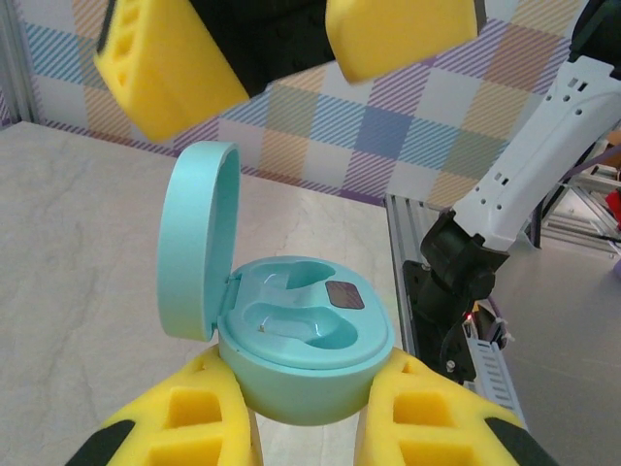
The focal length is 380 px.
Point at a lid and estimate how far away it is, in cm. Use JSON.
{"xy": [201, 203], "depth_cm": 6.9}
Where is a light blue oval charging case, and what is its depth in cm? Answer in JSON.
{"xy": [303, 324], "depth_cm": 8.5}
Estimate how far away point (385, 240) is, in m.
0.647
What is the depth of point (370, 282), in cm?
55.5
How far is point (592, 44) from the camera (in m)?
0.342
